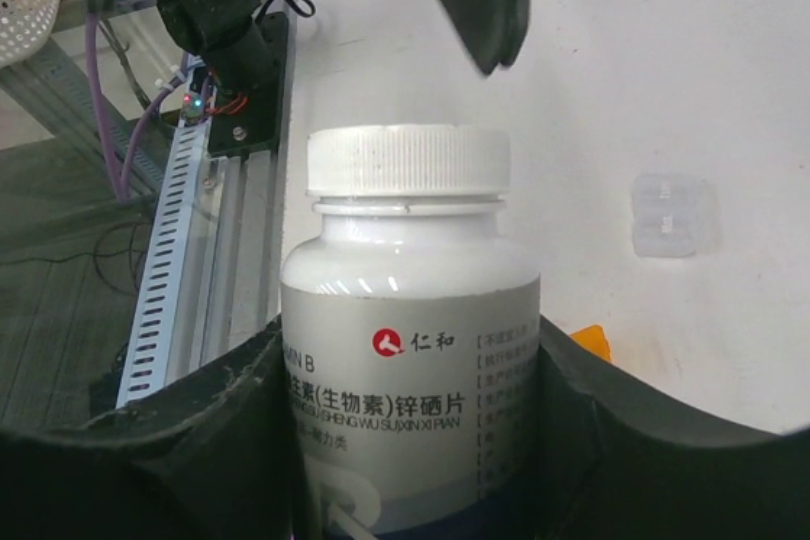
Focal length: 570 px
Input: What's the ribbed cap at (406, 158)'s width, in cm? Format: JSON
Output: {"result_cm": 1}
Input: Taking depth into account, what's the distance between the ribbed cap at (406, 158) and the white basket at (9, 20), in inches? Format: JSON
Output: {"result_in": 31}
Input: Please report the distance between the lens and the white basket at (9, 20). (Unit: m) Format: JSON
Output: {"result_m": 0.65}
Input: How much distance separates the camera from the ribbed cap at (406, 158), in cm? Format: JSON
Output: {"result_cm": 9}
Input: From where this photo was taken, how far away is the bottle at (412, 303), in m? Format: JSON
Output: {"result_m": 0.09}
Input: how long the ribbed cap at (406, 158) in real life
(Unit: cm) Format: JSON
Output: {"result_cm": 4}
